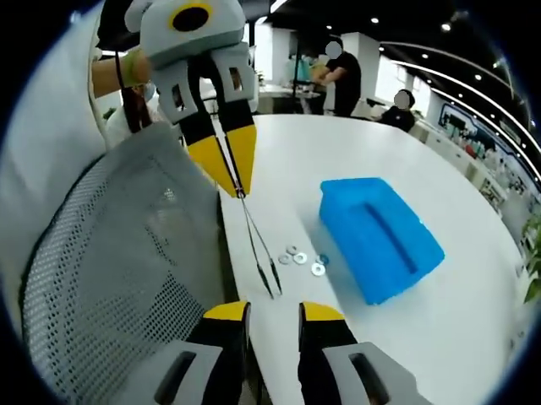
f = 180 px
Q: How much distance separates the camera from the spot at x=341, y=163?
a. 39.2cm b. 26.8cm c. 57.4cm d. 84.0cm
A: a
Q: i need the depth for the spot at x=393, y=207
a. 22.7cm b. 13.6cm
A: a
Q: The blue container at x=380, y=237 is it farther from camera than the spot at x=352, y=261?
a. Yes b. No
A: a
Q: How far does the camera sit from the spot at x=334, y=78?
a. 138.5cm b. 223.0cm c. 86.1cm
A: a
